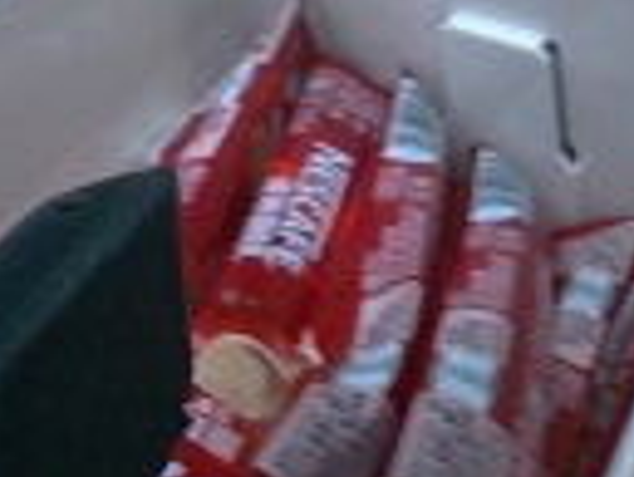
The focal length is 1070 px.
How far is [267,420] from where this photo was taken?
16.8 cm

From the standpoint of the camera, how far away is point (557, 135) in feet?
0.75

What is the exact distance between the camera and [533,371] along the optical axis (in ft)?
0.57

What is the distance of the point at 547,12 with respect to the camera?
0.675 ft

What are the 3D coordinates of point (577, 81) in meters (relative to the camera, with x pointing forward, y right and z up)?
(0.215, 0.054, 0.033)

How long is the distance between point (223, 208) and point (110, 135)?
3.4cm

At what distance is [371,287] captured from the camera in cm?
17.8

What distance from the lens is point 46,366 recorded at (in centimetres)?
7.5

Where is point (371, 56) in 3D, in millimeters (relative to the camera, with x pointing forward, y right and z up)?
(243, 13, 41)

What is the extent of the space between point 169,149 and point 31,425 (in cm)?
15.4

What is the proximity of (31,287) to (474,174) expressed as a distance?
0.529ft

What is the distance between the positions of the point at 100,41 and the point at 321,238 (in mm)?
61

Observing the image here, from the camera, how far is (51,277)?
80mm

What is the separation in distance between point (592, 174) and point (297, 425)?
0.364 feet

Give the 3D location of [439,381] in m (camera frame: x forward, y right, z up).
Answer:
(0.163, 0.019, -0.022)

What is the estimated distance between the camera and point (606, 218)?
238 millimetres

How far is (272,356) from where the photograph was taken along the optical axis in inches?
6.84
